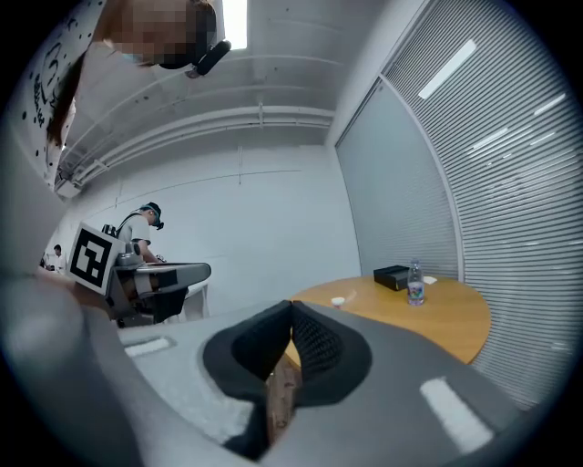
Q: Please determine how far apart point (230, 119) and the container at pixel (337, 299) are. Roughly is fine. Answer in a sentence.
A: The 3D distance between point (230, 119) and the container at pixel (337, 299) comes to 2.3 meters.
Q: Tell me how far into the scene point (231, 186) sits, measured from the camera. Roughly is fine. Answer in a sentence.
A: The distance between the camera and point (231, 186) comes out to 1.8 meters.
Q: From this vantage point, how far off is the container at pixel (337, 299)? Roughly is fine. Answer in a sentence.
A: In camera coordinates, the container at pixel (337, 299) has a depth of 0.5 meters.
Q: Along the viewing direction, how far away is point (260, 212)? Roughly is fine. Tell me briefly.
A: Point (260, 212) has a depth from the camera of 1.8 meters.
Q: What's the range from the camera to point (230, 119)? Roughly is fine. Tell me briefly.
A: From the lens, point (230, 119) is about 1.4 meters away.
Q: Can you estimate how far point (231, 186) is from point (306, 145)? Roughly is fine. Answer in a sentence.
A: Measured point to point, point (306, 145) and point (231, 186) are 1.4 meters apart.
Q: How far from the camera would you say point (417, 269) is? Roughly is fine. Tell me briefly.
A: In camera coordinates, point (417, 269) has a depth of 0.4 meters.
